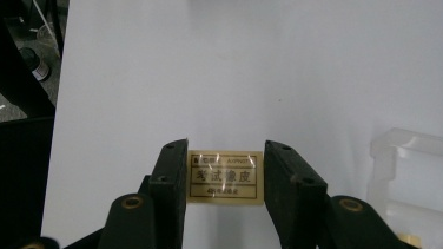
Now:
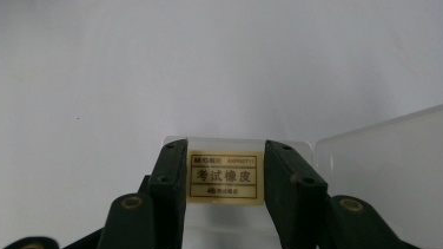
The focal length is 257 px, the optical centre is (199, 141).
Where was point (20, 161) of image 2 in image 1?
[224, 127]
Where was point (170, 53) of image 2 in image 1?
[363, 60]
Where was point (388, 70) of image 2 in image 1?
out of view
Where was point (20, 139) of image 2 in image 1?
[224, 108]
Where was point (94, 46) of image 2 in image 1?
[291, 41]
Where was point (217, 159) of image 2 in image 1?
moved
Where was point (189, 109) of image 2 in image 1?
[383, 110]
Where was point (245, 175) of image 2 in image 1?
moved
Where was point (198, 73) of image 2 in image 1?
[390, 81]
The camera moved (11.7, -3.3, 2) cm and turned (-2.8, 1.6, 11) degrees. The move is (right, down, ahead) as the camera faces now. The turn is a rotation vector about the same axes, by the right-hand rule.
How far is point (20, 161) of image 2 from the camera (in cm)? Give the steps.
Same point in image 1: (224, 127)
Lens distortion: small
With the camera's turn undone = (224, 127) rotated by (2.8, -1.6, -11) degrees = (213, 111)
Parallax in x = 213 - 20 = 193 px
Pixels from centre = 213 - 199 = 14 px
Depth = (focal length * move right - pixels from centre * move ahead) / parallax = (257 * 11.7 - 14 * 2) / 193 = (3006.9 - 28) / 193 = 2978.9 / 193 = 15.4 cm
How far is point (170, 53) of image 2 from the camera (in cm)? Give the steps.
Same point in image 1: (363, 60)
Lens distortion: small
With the camera's turn undone = (363, 60) rotated by (2.8, -1.6, -11) degrees = (337, 18)
Parallax in x = 337 - 170 = 167 px
Pixels from centre = 337 - 199 = 138 px
Depth = (focal length * move right - pixels from centre * move ahead) / parallax = (257 * 11.7 - 138 * 2) / 167 = (3006.9 - 276) / 167 = 2730.9 / 167 = 16.4 cm
